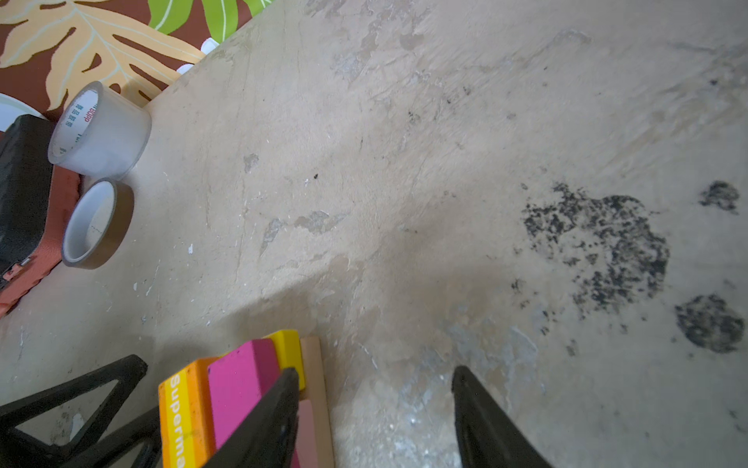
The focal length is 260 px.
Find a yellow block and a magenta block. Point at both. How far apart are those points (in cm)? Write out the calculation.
Yellow block: at (284, 338), depth ≈ 13.4 cm
Magenta block: at (245, 373), depth ≈ 11.7 cm
Offset across the image ≈ 1.4 cm
Depth offset = 13.4 - 11.7 = 1.7 cm
Straight-line distance = sqrt(offset across the image^2 + depth offset^2) = sqrt(1.4^2 + 1.7^2) = 2.2 cm
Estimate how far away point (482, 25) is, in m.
0.173
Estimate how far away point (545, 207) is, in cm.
13.0
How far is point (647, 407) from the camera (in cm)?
9.9
